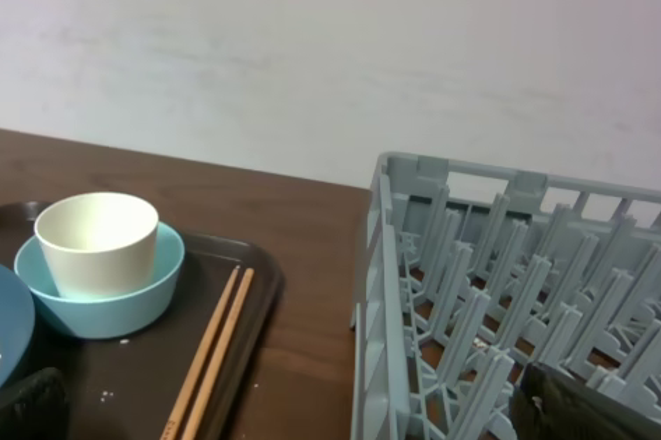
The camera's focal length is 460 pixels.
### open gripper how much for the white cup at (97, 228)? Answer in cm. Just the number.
7

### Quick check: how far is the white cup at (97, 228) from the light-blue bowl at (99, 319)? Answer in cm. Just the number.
7

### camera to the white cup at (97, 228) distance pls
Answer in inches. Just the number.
13

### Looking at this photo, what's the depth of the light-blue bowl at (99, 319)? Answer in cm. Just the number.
31

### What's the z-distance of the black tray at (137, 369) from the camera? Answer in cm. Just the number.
31

